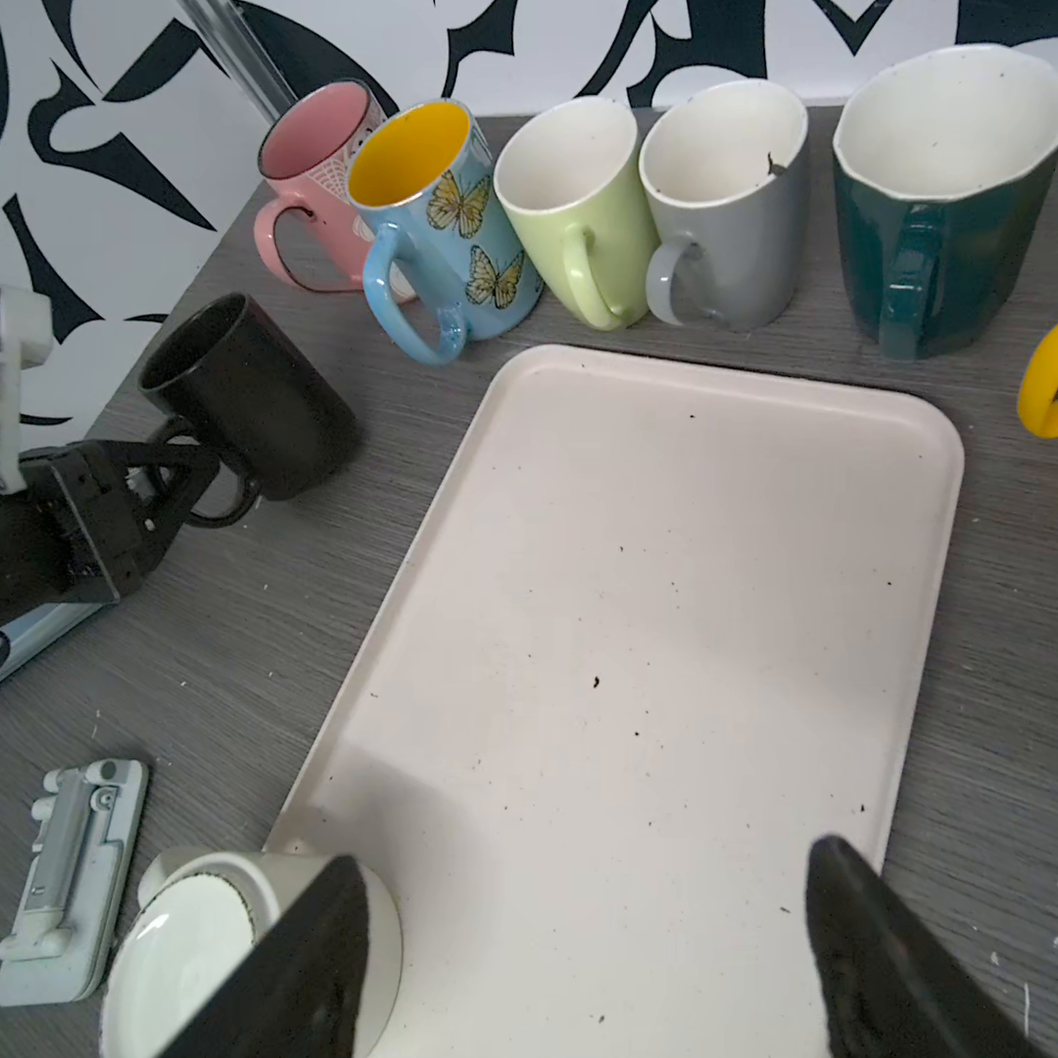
Q1. Which way, left or right, would the blue butterfly mug @ (419, 237) travel in the picture if someone kicked it straight away from the green mug @ (589, 213)?
A1. left

Q2. The arm sets a ruler down so it separates the green mug @ (589, 213) from the blue butterfly mug @ (419, 237). Which side of the ruler is the green mug @ (589, 213) on in the image, left or right?
A2. right

